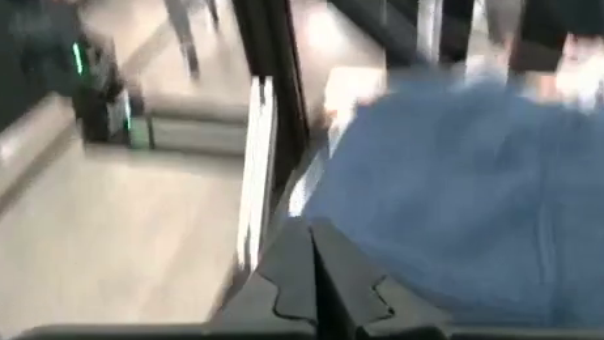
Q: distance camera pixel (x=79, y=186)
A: Depth: 5.4 ft.
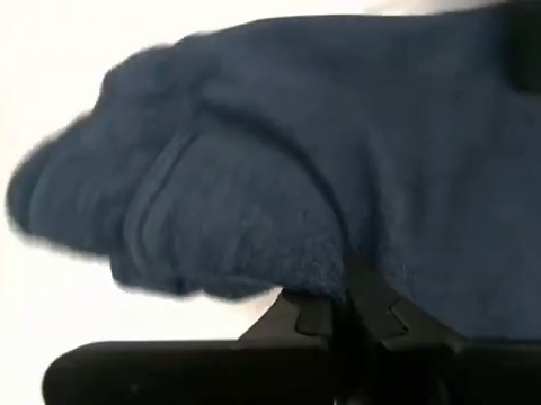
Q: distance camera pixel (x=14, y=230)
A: Depth: 0.7 ft.
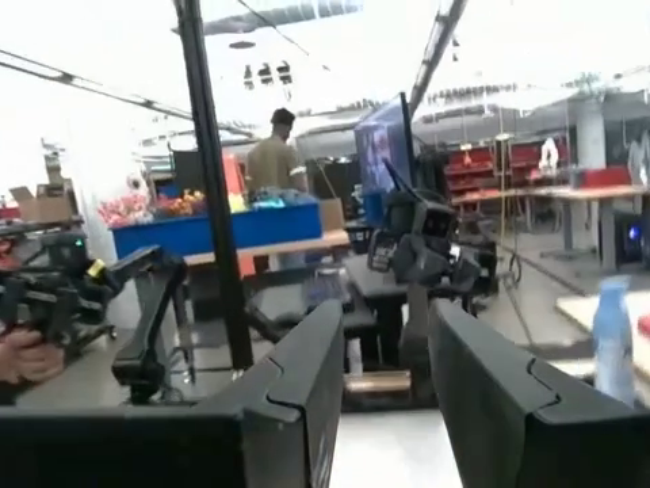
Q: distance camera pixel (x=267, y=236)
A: Depth: 7.7 ft.
